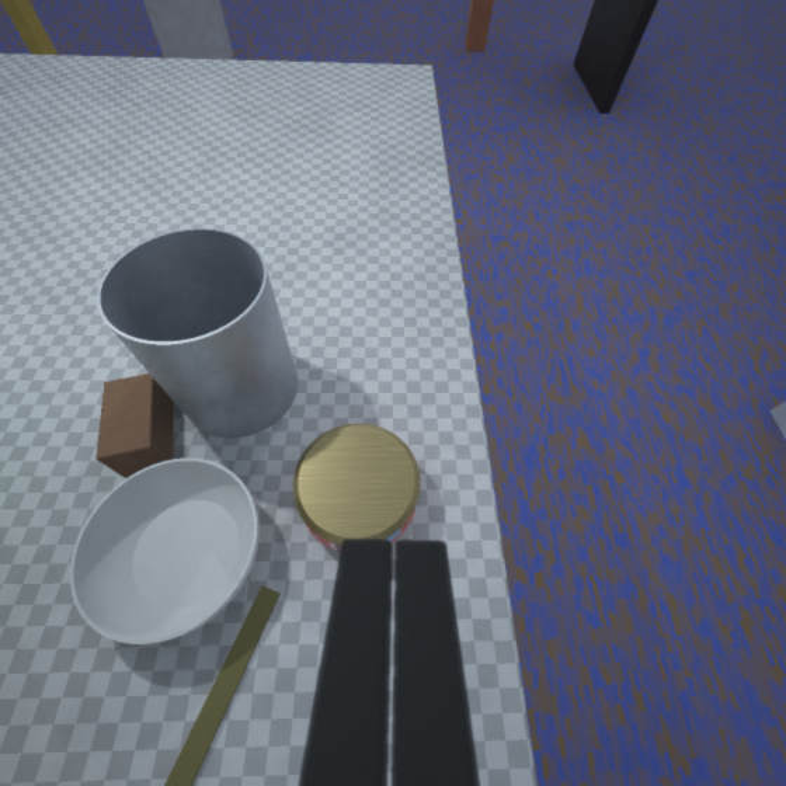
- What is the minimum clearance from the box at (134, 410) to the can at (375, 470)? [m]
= 0.098
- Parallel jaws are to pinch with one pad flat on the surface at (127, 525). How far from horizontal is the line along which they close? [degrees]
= 44
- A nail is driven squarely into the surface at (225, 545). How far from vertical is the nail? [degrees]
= 0
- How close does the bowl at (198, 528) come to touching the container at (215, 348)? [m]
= 0.031
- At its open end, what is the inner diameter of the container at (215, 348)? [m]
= 0.093
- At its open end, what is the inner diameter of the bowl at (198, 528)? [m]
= 0.103
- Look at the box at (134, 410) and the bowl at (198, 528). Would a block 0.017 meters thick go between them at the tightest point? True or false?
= false
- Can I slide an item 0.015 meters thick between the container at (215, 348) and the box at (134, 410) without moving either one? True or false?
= false
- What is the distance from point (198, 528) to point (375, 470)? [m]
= 0.129
